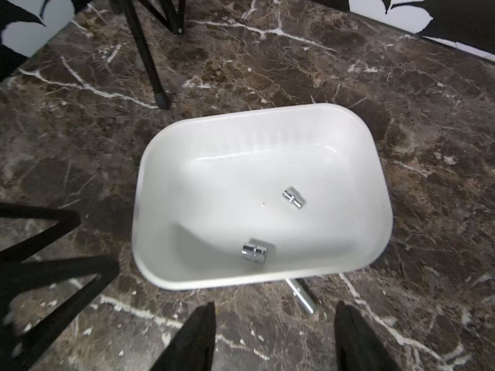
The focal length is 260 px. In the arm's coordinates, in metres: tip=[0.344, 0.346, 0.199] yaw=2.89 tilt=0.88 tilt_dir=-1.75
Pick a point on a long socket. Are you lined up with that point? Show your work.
Long socket: at (302, 296)
Where the gripper would land if lowered straight down: (289, 297)
Offset right in the image ~ 0.014 m
Offset up in the image ~ 0.001 m
Image right, in the arm's axes = (cos(yaw), sin(yaw)) = (cos(2.89), sin(2.89)) = (-0.969, 0.249)
Image up, in the arm's axes = (-sin(yaw), cos(yaw)) = (-0.249, -0.969)
Move = offset right * image right + offset up * image up = 0.014 * (-0.969, 0.249) + 0.001 * (-0.249, -0.969) = (-0.014, 0.003) m
Target = tip + move = (0.344, 0.346) + (-0.014, 0.003) = (0.330, 0.349) m
Distance to move = sqrt((-0.014)**2 + 0.003**2) = 0.014 m
Lined up (within 0.02 m)? 0.014 < 0.02, so yes
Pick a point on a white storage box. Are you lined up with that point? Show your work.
White storage box: at (187, 156)
Where the gripper would land if lowered straight down: (289, 297)
Offset right in the image ~ -0.120 m
Offset up in the image ~ 0.146 m
Image right, in the arm's axes = (cos(yaw), sin(yaw)) = (cos(2.89), sin(2.89)) = (-0.969, 0.249)
Image up, in the arm's axes = (-sin(yaw), cos(yaw)) = (-0.249, -0.969)
Move = offset right * image right + offset up * image up = -0.120 * (-0.969, 0.249) + 0.146 * (-0.249, -0.969) = (0.080, -0.171) m
Target = tip + move = (0.344, 0.346) + (0.080, -0.171) = (0.424, 0.175) m
Distance to move = sqrt(0.080**2 + (-0.171)**2) = 0.189 m
Lined up (within 0.02 m)? 0.189 >= 0.02, so no
